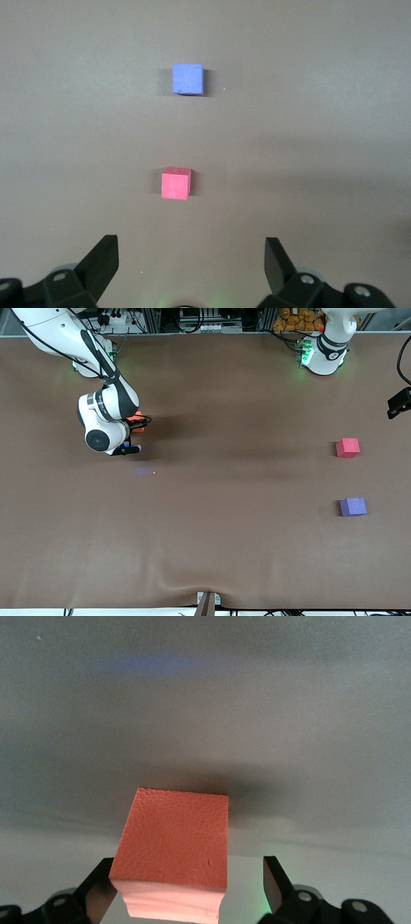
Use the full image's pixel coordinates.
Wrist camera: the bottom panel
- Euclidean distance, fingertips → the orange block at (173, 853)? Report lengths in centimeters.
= 3.7
